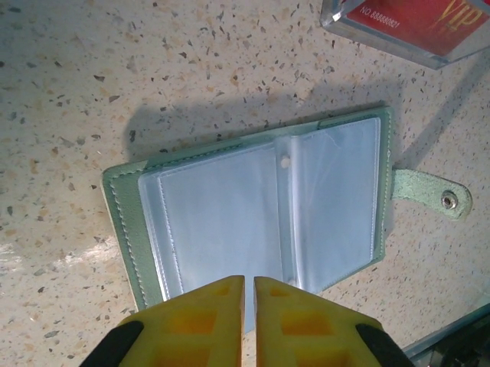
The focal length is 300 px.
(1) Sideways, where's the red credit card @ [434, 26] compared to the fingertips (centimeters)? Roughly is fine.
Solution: right: 9
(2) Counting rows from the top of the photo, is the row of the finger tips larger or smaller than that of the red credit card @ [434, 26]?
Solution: larger
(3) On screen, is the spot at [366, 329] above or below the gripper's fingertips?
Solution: below
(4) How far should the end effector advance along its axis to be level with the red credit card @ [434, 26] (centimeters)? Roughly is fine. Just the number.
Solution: 10
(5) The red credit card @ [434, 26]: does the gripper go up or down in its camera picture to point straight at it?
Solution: up
